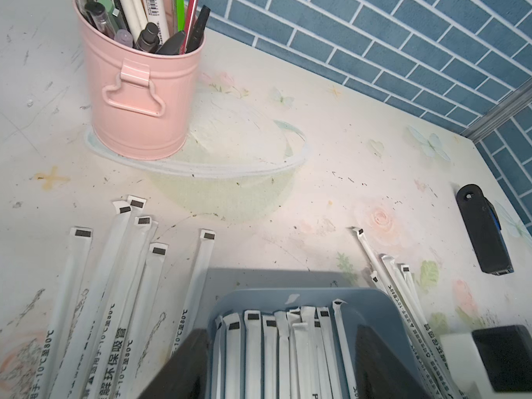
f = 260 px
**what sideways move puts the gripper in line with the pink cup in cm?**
10.6 cm to the left

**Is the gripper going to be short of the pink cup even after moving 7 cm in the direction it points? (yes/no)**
yes

